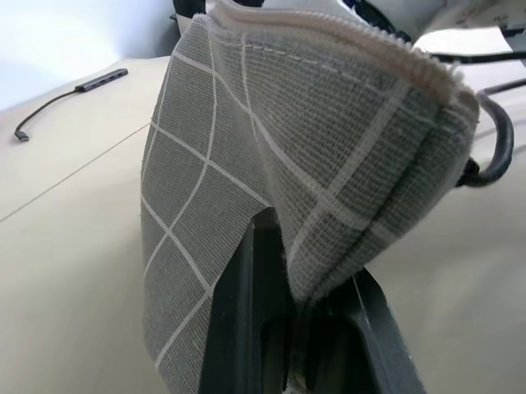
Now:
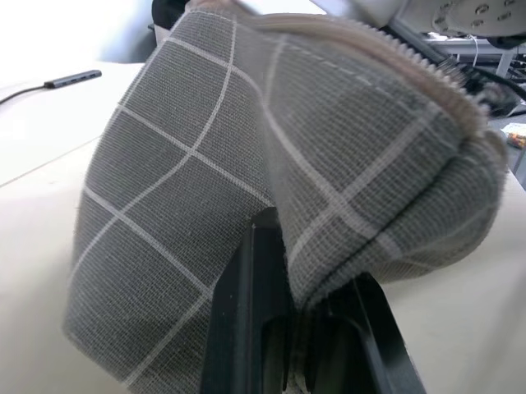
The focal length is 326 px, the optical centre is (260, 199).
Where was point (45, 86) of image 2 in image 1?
[76, 90]
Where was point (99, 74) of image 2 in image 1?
[126, 72]
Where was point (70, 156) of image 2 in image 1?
[102, 162]
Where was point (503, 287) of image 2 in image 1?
out of view
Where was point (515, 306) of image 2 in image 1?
out of view
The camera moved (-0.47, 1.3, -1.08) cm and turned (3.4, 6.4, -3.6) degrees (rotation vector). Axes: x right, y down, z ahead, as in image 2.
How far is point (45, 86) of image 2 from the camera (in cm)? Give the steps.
Match in image 1: (76, 90)
Lens distortion: small
Without the rotation = (76, 90) rotated by (-3.4, -6.4, 3.6) degrees = (36, 91)
Shift in x = 36 - 45 = -9 px, too small to triangulate
Estimated depth: about 55.5 cm
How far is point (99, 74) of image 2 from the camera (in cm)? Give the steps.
Match in image 1: (126, 72)
Lens distortion: small
Without the rotation = (126, 72) rotated by (-3.4, -6.4, 3.6) degrees = (93, 78)
Shift in x = 93 - 99 = -6 px, too small to triangulate
Estimated depth: about 63.9 cm
